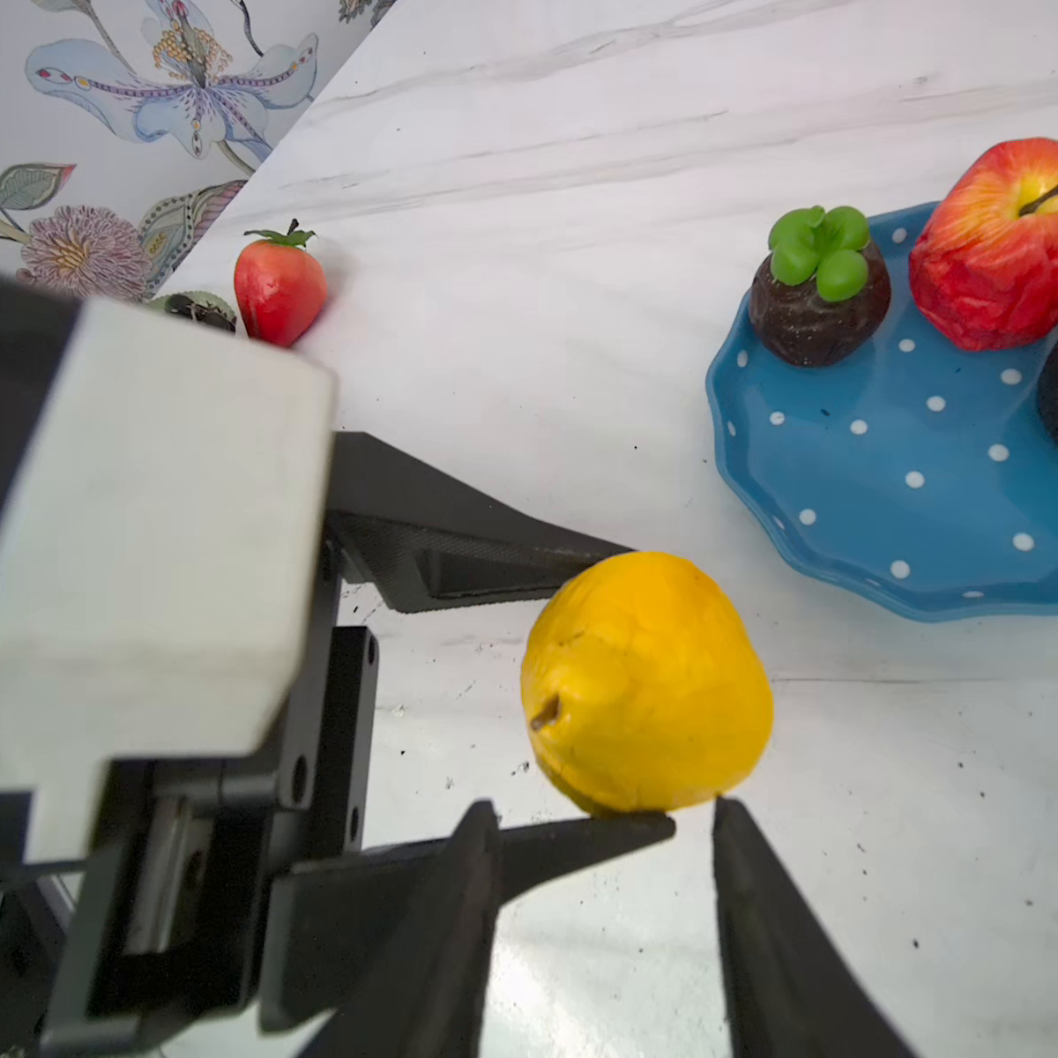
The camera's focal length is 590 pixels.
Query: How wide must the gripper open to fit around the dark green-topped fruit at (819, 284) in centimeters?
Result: 6.0 centimetres
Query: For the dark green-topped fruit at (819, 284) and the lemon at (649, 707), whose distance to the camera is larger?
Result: the dark green-topped fruit
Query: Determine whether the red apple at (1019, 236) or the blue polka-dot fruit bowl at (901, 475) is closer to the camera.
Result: the red apple
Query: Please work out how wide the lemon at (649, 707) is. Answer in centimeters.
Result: 4.6 centimetres
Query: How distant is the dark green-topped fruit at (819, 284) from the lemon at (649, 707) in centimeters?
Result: 20.8 centimetres
